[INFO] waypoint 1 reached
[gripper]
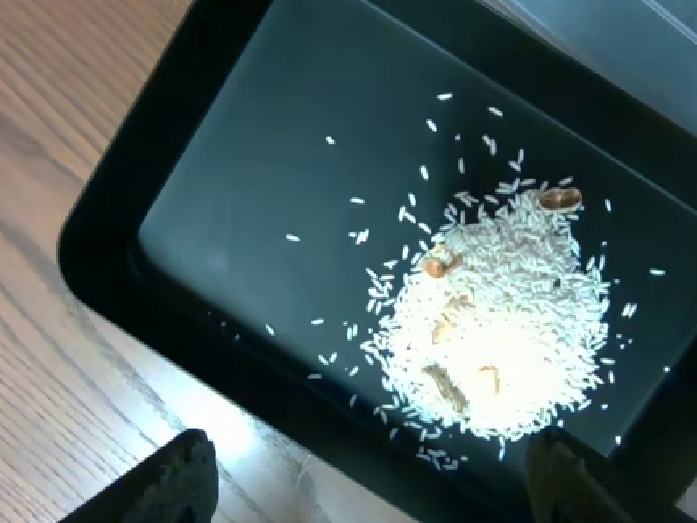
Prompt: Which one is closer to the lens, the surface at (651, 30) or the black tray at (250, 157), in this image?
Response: the surface at (651, 30)

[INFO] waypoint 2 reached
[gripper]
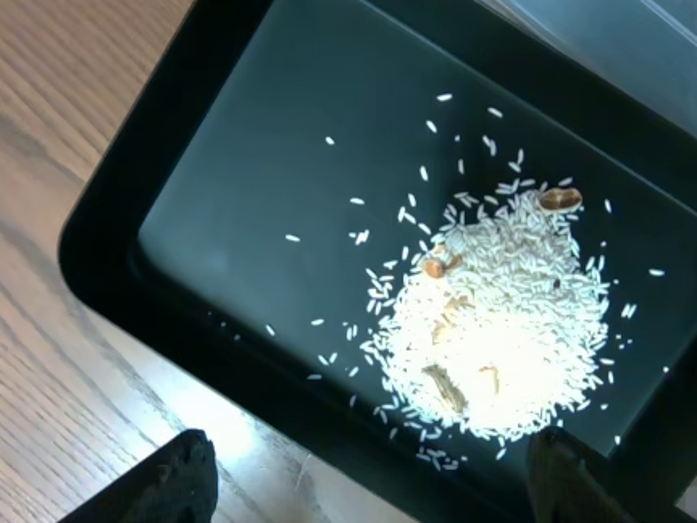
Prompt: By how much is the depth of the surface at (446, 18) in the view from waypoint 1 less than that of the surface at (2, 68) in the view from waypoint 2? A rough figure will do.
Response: 43 millimetres

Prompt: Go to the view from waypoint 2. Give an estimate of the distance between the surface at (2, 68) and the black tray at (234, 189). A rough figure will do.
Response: 131 millimetres

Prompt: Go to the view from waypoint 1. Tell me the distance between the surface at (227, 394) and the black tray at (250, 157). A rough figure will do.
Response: 109 millimetres

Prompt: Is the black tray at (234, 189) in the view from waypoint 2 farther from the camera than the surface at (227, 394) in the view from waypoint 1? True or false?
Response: true

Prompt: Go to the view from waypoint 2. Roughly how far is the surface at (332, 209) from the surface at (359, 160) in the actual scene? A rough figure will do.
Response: 25 millimetres

